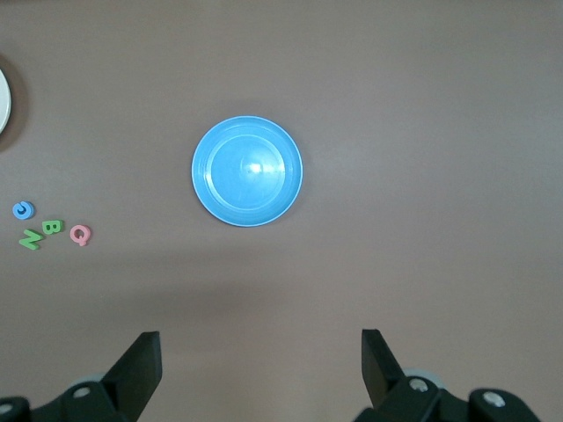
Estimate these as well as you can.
> Estimate the blue plate at pixel (x=247, y=166)'s real width, not how big it looks in the image. No need to be exact.
20 cm
